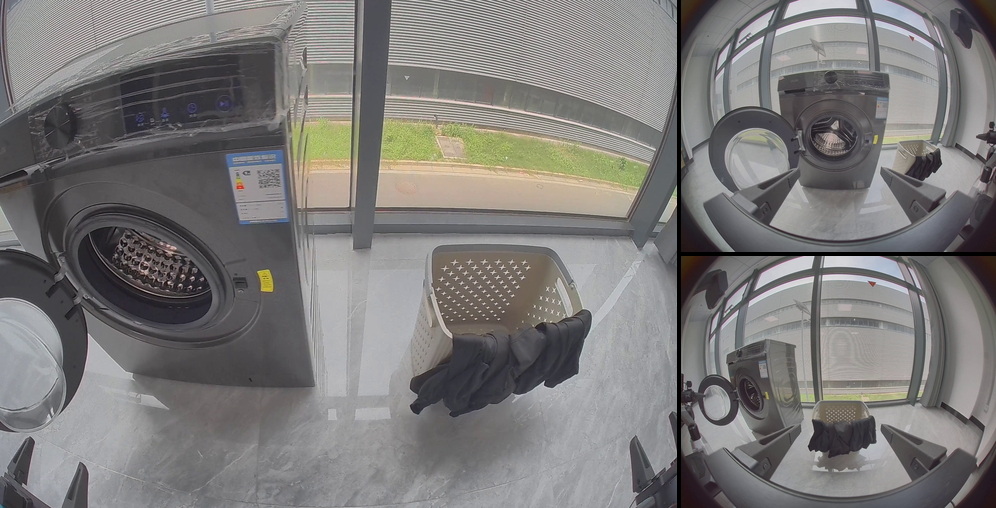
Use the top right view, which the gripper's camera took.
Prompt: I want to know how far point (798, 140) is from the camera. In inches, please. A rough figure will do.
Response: About 17 inches

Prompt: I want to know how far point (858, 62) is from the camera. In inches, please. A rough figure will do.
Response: About 35 inches

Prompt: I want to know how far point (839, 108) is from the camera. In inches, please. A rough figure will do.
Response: About 16 inches

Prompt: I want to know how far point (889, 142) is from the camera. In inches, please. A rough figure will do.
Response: About 47 inches

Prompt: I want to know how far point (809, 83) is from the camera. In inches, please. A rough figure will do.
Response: About 14 inches

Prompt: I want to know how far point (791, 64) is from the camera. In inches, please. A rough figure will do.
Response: About 35 inches

